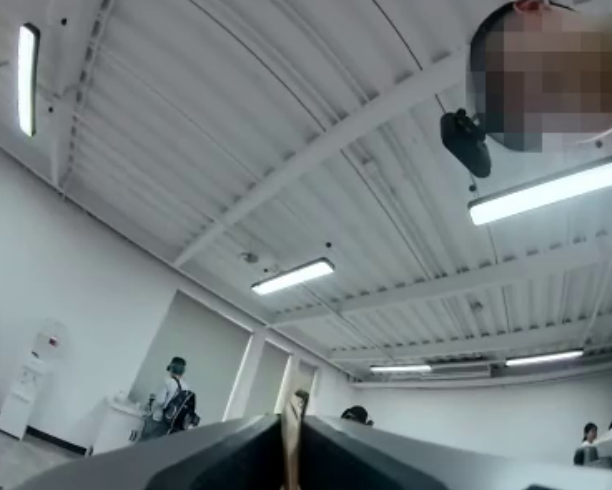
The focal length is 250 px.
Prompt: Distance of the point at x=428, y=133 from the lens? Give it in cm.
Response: About 160.8cm

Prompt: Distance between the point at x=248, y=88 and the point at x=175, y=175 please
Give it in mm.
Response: About 1169mm

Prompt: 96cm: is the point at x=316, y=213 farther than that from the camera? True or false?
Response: True

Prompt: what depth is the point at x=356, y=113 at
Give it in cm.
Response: About 155.9cm

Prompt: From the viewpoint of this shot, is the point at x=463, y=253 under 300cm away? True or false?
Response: True

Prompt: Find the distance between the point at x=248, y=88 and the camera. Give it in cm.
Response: About 162.0cm

